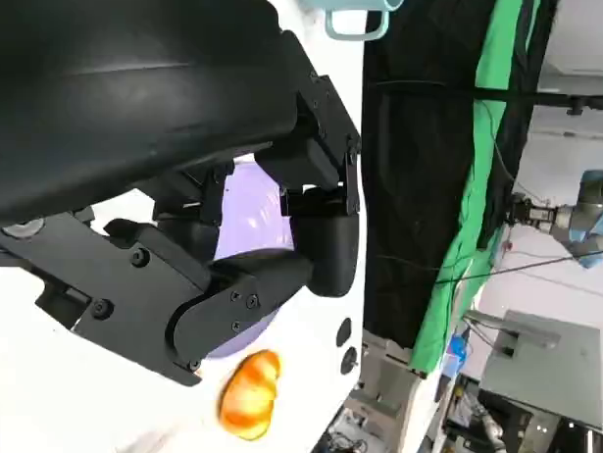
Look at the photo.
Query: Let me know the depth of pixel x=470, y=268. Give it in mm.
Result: The z-distance from the camera to pixel x=470, y=268 is 1146 mm.
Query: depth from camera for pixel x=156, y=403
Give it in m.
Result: The camera sees pixel x=156, y=403 at a depth of 0.351 m.
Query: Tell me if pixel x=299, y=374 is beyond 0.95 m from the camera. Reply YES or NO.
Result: NO
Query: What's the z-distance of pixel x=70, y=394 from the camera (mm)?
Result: From where the picture was taken, pixel x=70, y=394 is about 278 mm away.
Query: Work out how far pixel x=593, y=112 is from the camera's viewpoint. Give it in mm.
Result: In camera coordinates, pixel x=593, y=112 has a depth of 1624 mm.
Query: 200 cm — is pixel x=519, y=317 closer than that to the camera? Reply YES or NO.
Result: YES
